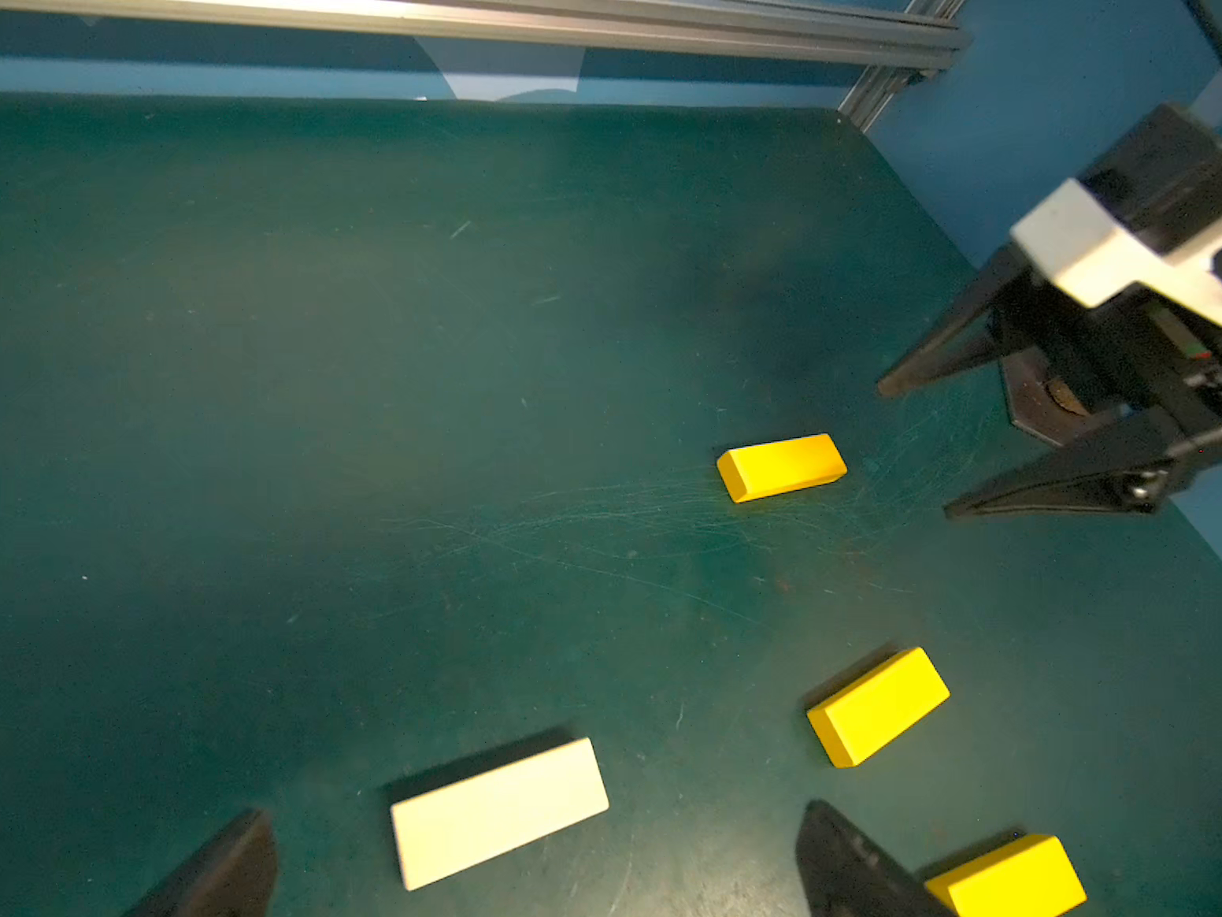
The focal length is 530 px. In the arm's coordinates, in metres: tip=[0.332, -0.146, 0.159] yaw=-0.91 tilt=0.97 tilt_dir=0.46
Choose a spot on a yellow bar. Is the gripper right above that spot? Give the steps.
Yellow bar: at (877, 707)
Going straight down, the gripper lands at: (441, 781)
Gap right in the picture ≈ 0.226 m
Gap up in the picture ≈ 0.031 m
Picture right, in the arm's axes = (cos(yaw), sin(yaw)) = (cos(-0.91), sin(-0.91)) = (0.614, -0.790)
Picture up, in the arm's axes = (-sin(yaw), cos(yaw)) = (0.790, 0.614)
Move = gap right × picture right + gap up × picture up = 0.226 × (0.614, -0.790) + 0.031 × (0.790, 0.614) = (0.163, -0.160) m
New position = tip + move = (0.332, -0.146) + (0.163, -0.160) = (0.495, -0.306) m
Length of the move = √(0.163² + (-0.160)²) = 0.228 m
Lined up (within 0.02 m)? 0.228 ≥ 0.02, so no
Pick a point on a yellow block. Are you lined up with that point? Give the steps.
Yellow block: at (761, 470)
Going straight down, the gripper lands at: (441, 781)
Gap right in the picture ≈ 0.178 m
Gap up in the picture ≈ 0.154 m
Picture right, in the arm's axes = (cos(yaw), sin(yaw)) = (cos(-0.91), sin(-0.91)) = (0.614, -0.790)
Picture up, in the arm's axes = (-sin(yaw), cos(yaw)) = (0.790, 0.614)
Move = gap right × picture right + gap up × picture up = 0.178 × (0.614, -0.790) + 0.154 × (0.790, 0.614) = (0.231, -0.046) m
New position = tip + move = (0.332, -0.146) + (0.231, -0.046) = (0.563, -0.192) m
Length of the move = √(0.231² + (-0.046)²) = 0.236 m
Lined up (within 0.02 m)? 0.236 ≥ 0.02, so no
